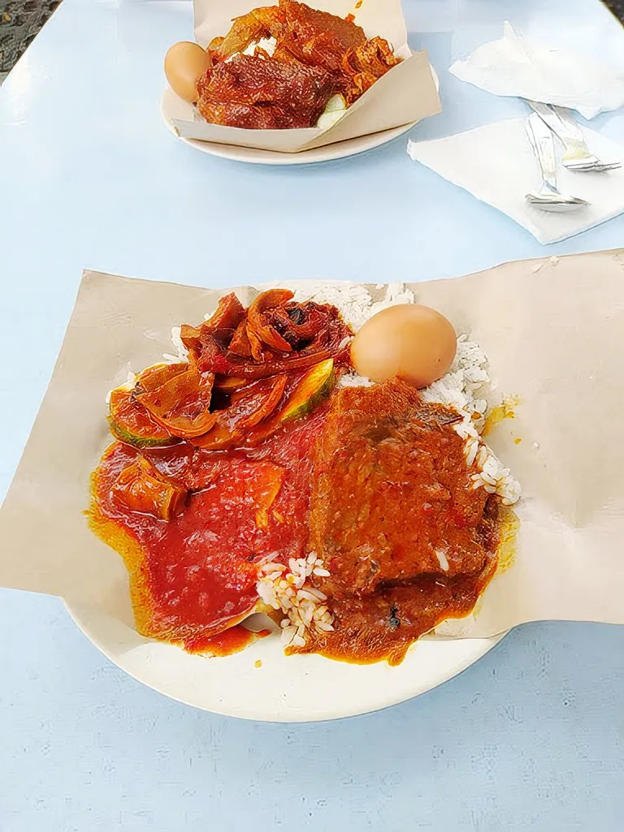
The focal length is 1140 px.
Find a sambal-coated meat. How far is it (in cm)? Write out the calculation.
Location: (393, 493)
Edges: (382, 385), (401, 584)
Apparent size = √((401 − 382)² + (584 − 385)²) = 200 px
True size ≈ 11.6 cm
Depth = focal length × true size ÷ apparent size = 1140 × 11.6 ÷ 200 = 66.1 cm
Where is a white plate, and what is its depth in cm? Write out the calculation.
Location: (277, 675)
Edges: (80, 629), (478, 659)
Apparent size = √((478 − 80)² + (659 − 629)²) = 399 px
True size ≈ 21.4 cm
Depth = focal length × true size ÷ apparent size = 1140 × 21.4 ÷ 399 = 61.1 cm
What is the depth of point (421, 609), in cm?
64.7
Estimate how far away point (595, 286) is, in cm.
72.4
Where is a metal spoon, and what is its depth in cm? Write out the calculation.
Location: (548, 170)
Edges: (532, 112), (558, 211)
Apparent size = √((558 − 532)² + (211 − 112)²) = 102 px
True size ≈ 8.0 cm
Depth = focal length × true size ÷ apparent size = 1140 × 8.0 ÷ 102 = 89.4 cm
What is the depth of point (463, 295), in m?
0.777
